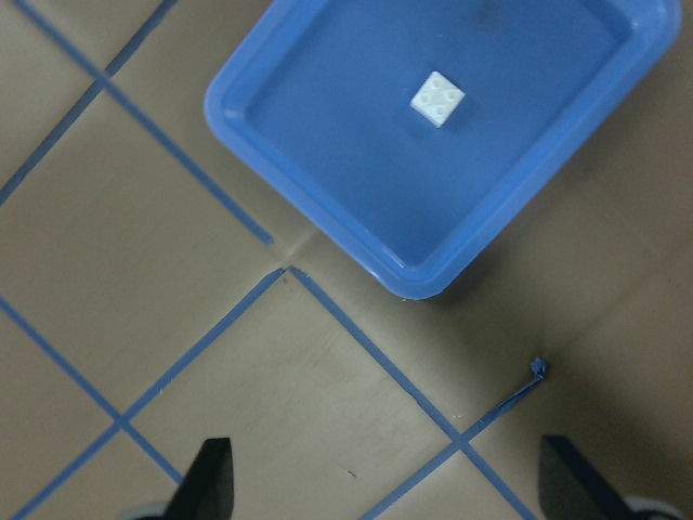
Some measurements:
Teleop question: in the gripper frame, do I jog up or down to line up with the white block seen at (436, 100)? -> The gripper should go up.
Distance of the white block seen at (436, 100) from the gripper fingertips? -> 34 centimetres from the fingertips.
